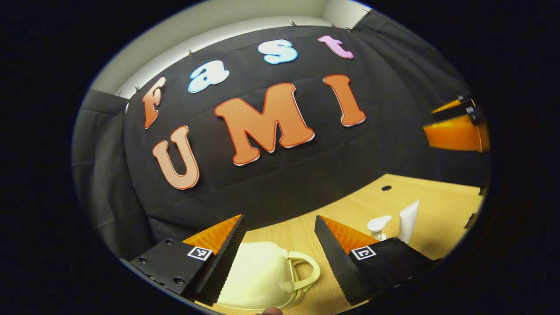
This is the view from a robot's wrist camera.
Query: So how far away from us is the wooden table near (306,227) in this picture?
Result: About 55.1cm.
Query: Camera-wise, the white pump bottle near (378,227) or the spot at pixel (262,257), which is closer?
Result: The white pump bottle near (378,227).
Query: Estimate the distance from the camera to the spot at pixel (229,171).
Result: About 62.0cm.
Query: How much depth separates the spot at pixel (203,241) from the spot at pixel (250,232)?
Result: About 58.3cm.
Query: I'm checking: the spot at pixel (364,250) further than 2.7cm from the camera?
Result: Yes.
